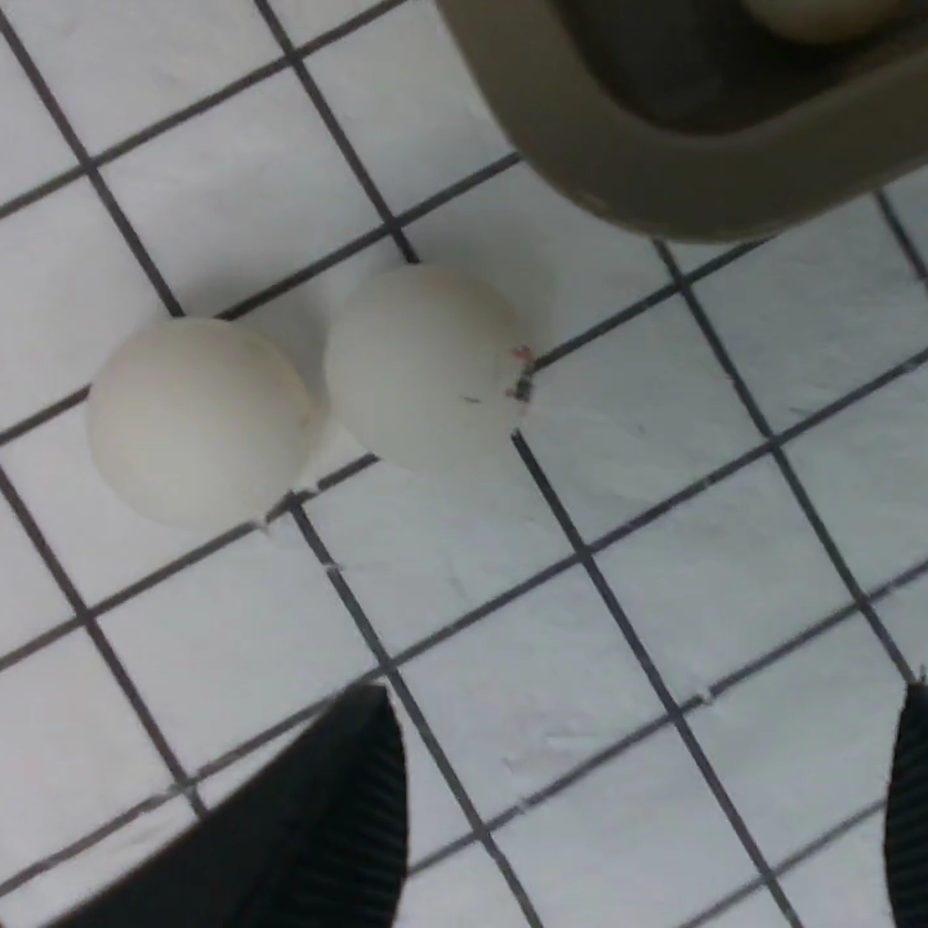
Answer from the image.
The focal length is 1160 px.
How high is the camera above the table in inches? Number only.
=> 10.5
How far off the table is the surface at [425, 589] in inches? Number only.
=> 0.0
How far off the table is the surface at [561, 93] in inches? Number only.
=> 3.3
